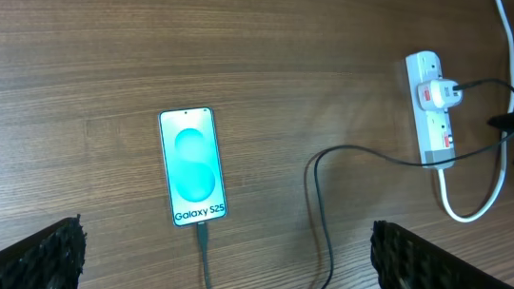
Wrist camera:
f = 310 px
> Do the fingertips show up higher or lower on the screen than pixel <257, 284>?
higher
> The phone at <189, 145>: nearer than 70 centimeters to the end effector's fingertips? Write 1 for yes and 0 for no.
1
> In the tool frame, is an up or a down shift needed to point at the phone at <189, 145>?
down
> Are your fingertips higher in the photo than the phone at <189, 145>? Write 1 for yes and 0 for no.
0
